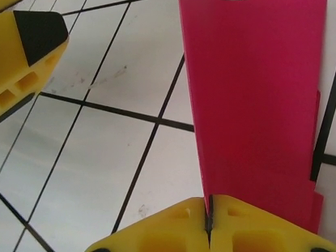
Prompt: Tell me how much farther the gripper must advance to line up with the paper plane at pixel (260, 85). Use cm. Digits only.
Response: 7.0

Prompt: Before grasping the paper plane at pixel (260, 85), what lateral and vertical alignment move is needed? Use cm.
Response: right by 2.5 and up by 0.9

